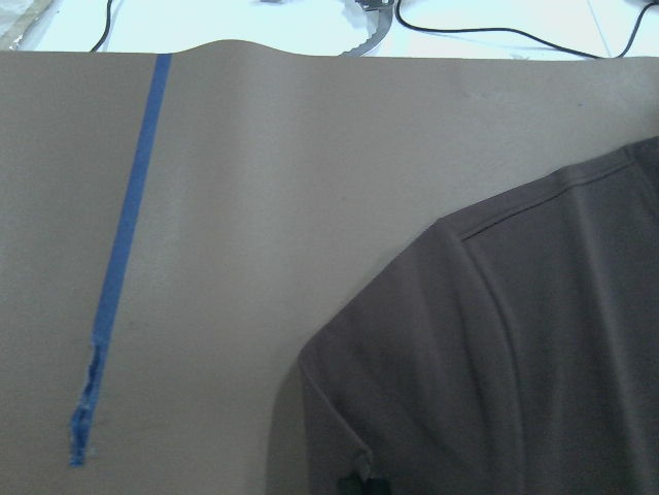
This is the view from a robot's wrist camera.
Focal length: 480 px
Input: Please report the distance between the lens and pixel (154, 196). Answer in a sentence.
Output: I'd say 0.276 m.
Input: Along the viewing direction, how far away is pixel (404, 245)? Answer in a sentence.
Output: It's roughly 0.268 m from the lens.
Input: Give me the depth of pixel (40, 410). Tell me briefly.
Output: Roughly 0.221 m from the viewpoint.
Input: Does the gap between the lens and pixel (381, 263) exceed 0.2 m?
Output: Yes
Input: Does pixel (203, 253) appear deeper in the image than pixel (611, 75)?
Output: No
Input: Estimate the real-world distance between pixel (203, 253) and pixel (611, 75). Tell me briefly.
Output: Around 0.300 m.
